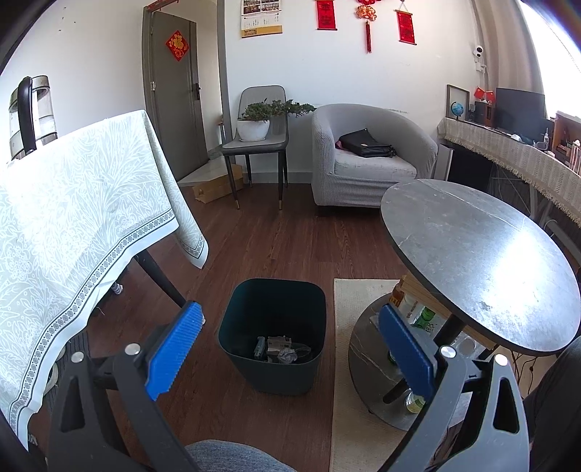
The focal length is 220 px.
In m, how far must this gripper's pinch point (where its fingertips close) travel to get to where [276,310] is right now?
0.514

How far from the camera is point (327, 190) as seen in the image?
3.845 feet

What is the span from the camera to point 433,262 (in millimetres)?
223

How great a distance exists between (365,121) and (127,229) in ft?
5.101

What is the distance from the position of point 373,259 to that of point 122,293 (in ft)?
4.076

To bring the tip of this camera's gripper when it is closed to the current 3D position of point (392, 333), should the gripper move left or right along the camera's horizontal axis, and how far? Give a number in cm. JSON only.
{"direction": "right", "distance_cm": 5.0}

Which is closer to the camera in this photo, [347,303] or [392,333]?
[392,333]

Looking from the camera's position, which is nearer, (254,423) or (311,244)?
(254,423)

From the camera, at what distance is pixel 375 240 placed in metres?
1.132

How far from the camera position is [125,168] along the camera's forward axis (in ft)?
1.065

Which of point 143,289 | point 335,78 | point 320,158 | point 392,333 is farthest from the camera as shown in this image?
point 335,78

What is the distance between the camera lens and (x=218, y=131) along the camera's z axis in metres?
2.804

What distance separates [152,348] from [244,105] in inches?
67.76

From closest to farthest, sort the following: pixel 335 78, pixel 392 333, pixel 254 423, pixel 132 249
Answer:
1. pixel 392 333
2. pixel 132 249
3. pixel 254 423
4. pixel 335 78

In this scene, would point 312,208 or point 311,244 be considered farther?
point 312,208

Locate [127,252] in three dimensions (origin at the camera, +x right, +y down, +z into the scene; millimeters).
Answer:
(-327, 24, 366)

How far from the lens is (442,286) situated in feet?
0.631

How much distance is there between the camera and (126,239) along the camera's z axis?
0.362 meters

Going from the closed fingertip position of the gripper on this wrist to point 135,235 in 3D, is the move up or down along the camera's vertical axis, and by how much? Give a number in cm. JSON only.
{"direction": "up", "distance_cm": 4.6}

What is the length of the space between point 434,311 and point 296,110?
4.602 feet

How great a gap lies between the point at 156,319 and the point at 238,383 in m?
0.442

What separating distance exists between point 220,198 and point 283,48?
127.9 cm

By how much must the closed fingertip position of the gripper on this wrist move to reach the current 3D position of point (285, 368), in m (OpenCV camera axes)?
(-0.007, 0.206, 0.241)

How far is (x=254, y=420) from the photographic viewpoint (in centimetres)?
46.5

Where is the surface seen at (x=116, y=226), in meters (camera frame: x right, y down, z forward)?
(-0.330, -0.028, 0.334)

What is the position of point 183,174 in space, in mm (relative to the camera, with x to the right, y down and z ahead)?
(-1190, -751, 2245)

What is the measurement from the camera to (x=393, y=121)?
1212mm
